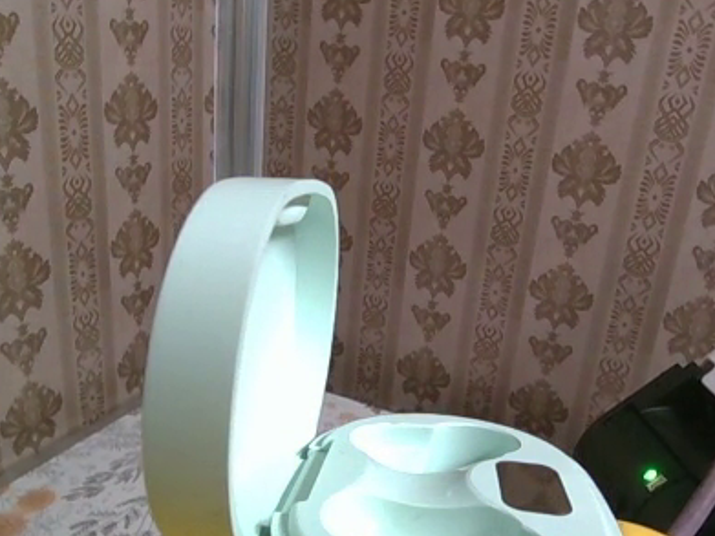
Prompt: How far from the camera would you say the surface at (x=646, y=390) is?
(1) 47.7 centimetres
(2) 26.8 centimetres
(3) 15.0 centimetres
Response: 2

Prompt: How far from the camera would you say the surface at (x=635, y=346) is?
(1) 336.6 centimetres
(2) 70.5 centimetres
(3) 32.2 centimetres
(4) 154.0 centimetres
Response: 2

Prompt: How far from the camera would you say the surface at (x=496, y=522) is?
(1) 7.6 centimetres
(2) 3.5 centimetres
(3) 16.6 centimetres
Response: 1

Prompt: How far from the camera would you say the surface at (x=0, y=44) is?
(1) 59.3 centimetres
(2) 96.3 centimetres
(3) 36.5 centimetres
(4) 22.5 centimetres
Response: 1

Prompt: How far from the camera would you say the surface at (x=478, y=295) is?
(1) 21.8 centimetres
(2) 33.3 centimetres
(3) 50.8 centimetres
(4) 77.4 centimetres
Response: 4

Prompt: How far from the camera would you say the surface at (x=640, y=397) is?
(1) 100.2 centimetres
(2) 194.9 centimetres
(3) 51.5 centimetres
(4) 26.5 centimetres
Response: 4

